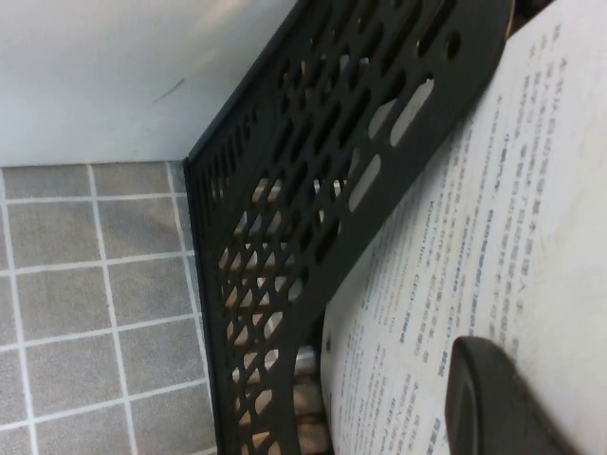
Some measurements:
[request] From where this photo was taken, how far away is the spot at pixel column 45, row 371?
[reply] 33.0 cm
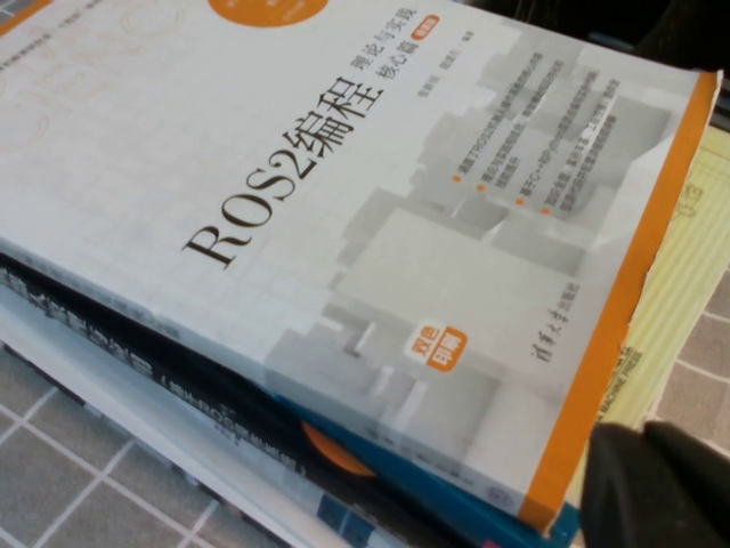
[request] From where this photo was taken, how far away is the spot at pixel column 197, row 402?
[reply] 22.8 cm
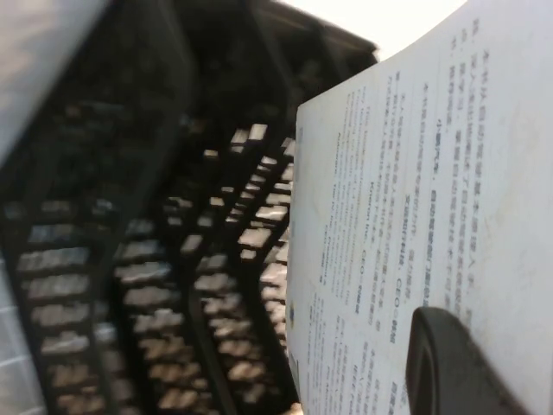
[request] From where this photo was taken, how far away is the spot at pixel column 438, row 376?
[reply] 8.3 cm
